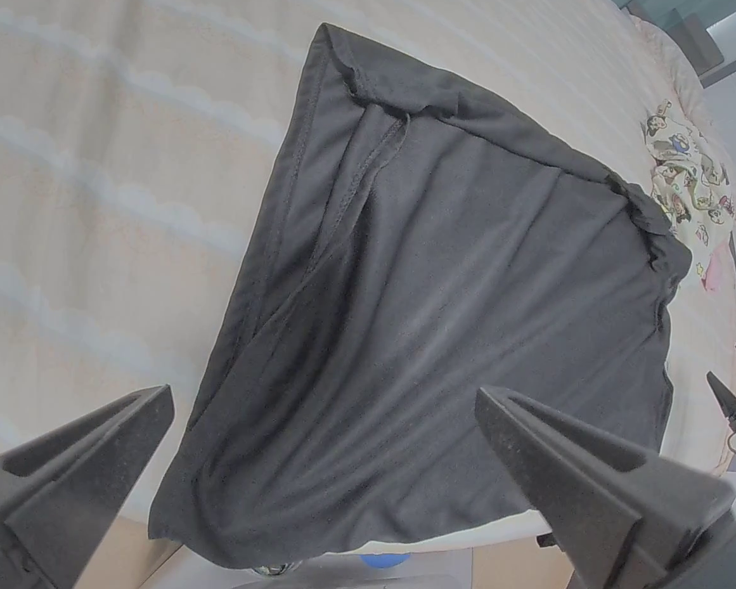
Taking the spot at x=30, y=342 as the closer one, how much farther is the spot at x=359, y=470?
about 7.0 cm
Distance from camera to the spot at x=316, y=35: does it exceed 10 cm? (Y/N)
Y
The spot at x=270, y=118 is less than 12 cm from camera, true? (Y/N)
N
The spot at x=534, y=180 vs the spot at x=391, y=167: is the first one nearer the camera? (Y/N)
N
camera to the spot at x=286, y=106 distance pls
about 19.4 cm
